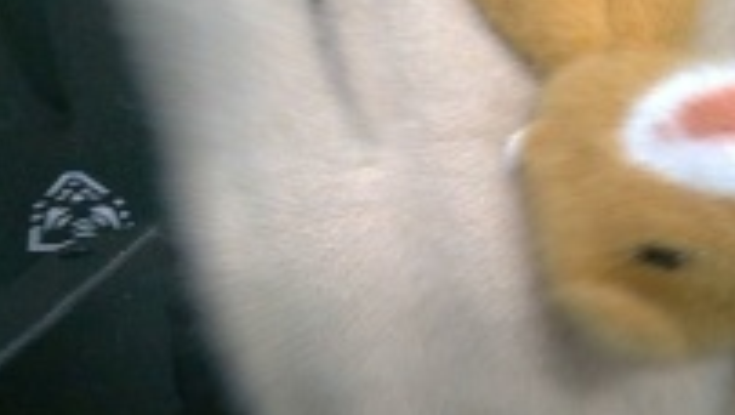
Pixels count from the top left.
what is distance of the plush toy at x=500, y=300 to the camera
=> 4 inches
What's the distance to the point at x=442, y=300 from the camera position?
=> 4 inches
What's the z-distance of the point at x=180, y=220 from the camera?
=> 5 inches
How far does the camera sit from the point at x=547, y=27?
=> 4 inches
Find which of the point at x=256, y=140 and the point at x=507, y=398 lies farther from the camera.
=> the point at x=256, y=140
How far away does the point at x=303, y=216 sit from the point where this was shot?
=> 4 inches
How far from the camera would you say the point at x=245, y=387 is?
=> 4 inches
